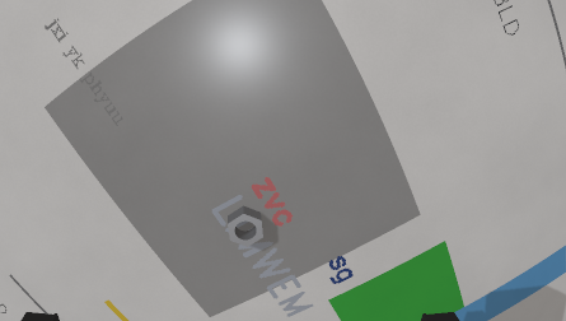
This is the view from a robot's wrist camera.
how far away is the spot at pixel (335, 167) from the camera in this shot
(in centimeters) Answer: I'd estimate 15.2 cm.
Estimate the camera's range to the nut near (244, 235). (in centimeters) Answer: Roughly 15.5 cm from the viewpoint.
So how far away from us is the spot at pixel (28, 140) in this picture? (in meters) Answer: Depth: 0.135 m.
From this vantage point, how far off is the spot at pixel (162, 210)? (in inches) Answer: Estimated at 6.0 in.
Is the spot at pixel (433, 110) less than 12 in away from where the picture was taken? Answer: Yes.
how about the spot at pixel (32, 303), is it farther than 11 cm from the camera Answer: Yes.
